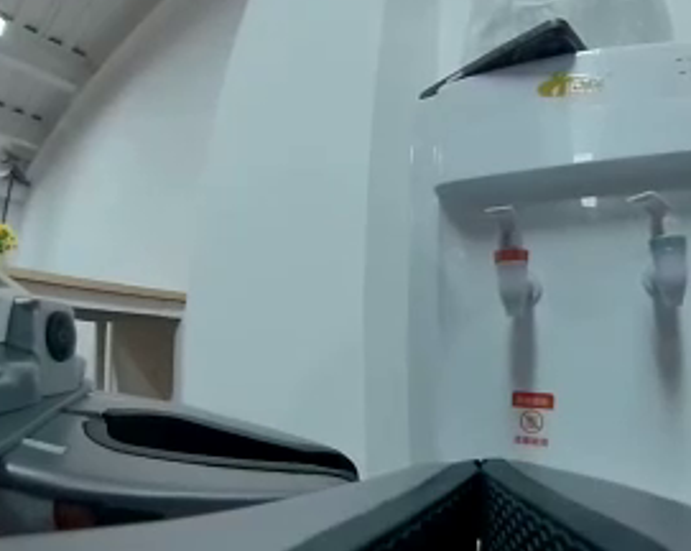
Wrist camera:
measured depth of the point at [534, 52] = 10.2 inches.
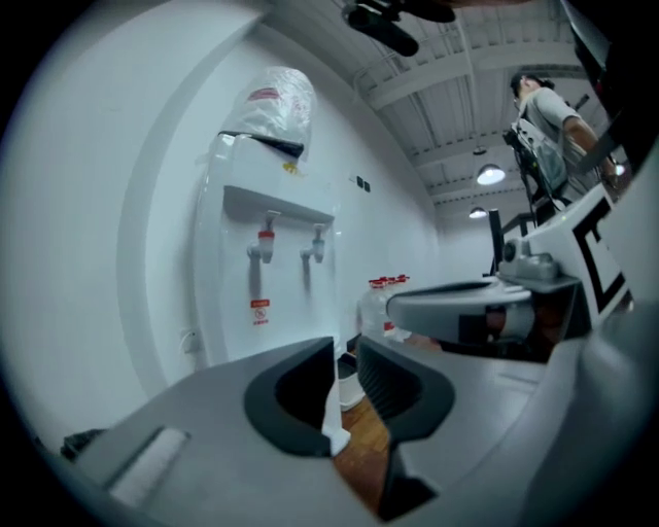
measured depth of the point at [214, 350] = 6.0 inches.
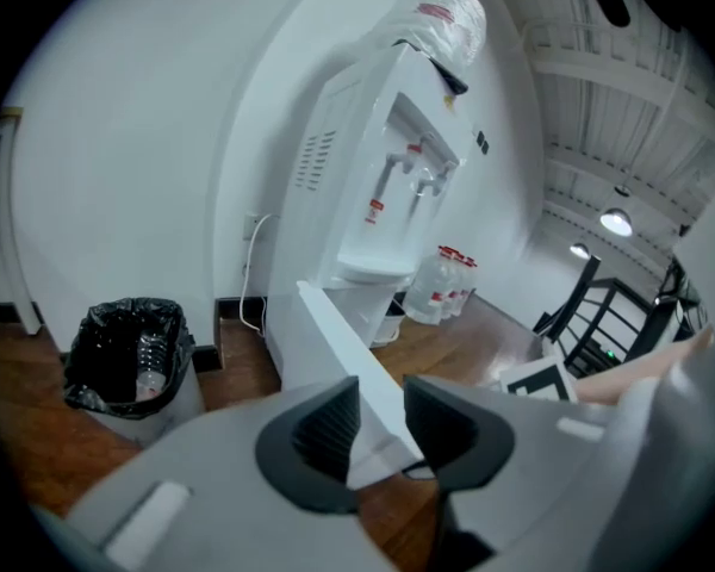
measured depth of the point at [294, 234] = 14.4 inches.
